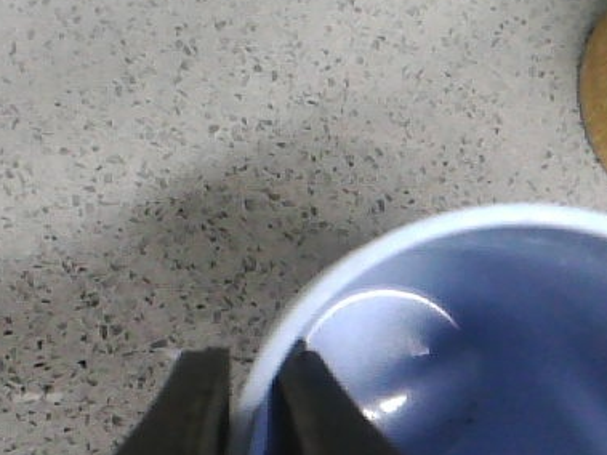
Depth of the surface at [476, 96] from the viewer in cm? Digits only. 24
From where this photo was taken, how far away is the surface at [215, 300] in cm? Digits only. 21
Give the depth of the surface at [508, 173] relative to the camera. Use cm. Digits only. 24
Estimate, in the real 3D scene, the distance from the surface at [215, 300] to the surface at [508, 173]. Use cm. Digits only. 10
need distance the surface at [476, 96] to the surface at [439, 93]
Use cm. Digits only. 1
What's the distance from my viewpoint to the surface at [152, 37] in cm? Digits only. 22
please estimate depth for the surface at [428, 157]
Use cm. Digits only. 23
